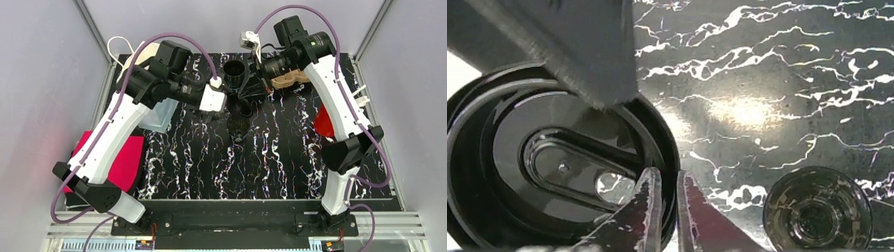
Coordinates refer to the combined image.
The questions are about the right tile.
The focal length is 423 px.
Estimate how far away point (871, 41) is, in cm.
46.5
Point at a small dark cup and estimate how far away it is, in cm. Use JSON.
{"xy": [818, 208], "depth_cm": 43.8}
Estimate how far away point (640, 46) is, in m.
0.552
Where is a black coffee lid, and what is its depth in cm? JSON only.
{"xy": [558, 168], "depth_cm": 16.1}
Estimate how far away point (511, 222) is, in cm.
16.4
